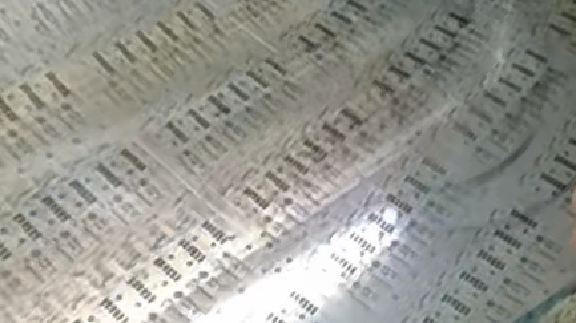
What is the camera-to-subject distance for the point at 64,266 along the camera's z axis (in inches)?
12.56

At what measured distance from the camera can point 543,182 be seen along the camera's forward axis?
378 millimetres

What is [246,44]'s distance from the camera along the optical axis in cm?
42.5

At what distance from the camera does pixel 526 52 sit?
43.1 cm

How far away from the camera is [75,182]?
0.342m

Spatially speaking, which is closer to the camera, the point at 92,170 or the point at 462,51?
the point at 92,170

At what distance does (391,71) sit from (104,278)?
0.171m

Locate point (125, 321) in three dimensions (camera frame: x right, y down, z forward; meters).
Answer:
(-0.055, 0.054, 0.313)

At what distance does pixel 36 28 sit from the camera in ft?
1.234

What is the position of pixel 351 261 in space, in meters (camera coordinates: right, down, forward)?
(0.025, 0.038, 0.350)

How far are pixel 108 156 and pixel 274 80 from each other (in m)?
0.093

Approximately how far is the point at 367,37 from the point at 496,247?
0.429ft

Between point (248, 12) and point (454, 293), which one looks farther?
point (248, 12)

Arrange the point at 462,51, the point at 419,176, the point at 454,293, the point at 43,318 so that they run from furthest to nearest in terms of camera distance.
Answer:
the point at 462,51 > the point at 419,176 > the point at 454,293 > the point at 43,318

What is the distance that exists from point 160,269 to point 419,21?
19.4 cm

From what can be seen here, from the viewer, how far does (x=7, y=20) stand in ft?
1.217

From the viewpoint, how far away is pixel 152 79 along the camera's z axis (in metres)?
0.391

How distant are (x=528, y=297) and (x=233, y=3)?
0.199m

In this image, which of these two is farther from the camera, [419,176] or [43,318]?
[419,176]

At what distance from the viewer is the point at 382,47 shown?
0.435m

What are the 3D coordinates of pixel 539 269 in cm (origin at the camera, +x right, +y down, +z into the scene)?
(9.8, 4.2, 35.1)

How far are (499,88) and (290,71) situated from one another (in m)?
0.096

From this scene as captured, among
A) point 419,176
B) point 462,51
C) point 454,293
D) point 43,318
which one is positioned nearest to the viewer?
point 43,318
